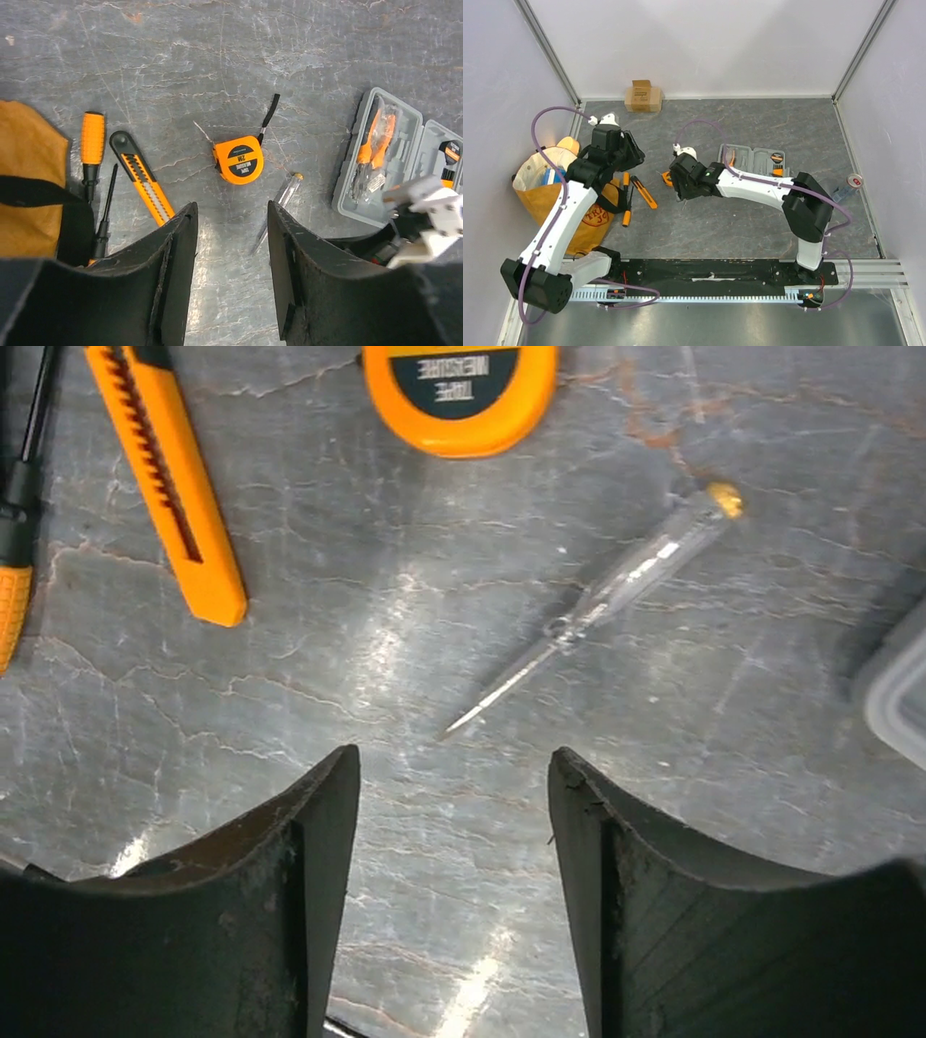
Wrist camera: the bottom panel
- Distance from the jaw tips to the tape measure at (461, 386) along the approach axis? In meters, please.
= 0.097
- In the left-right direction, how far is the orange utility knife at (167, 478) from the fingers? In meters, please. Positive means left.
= +0.106
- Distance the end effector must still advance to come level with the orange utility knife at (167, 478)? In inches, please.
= 4.5
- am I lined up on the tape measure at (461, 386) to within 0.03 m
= No
